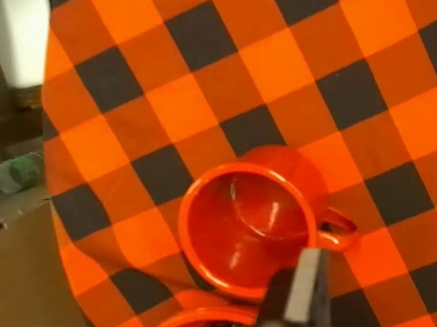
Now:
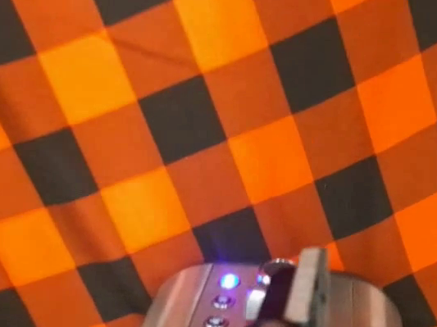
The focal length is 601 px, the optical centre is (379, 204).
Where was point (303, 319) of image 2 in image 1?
on the gripper
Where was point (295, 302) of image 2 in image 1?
on the gripper
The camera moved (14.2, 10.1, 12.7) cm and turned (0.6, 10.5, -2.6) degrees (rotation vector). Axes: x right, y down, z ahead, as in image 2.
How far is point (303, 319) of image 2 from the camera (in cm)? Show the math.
Same point in image 1: it moves with the camera, so can't triangulate
Estimated depth ≈ 12.4 cm
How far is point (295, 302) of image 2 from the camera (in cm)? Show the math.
Same point in image 1: it moves with the camera, so can't triangulate
Estimated depth ≈ 13.0 cm
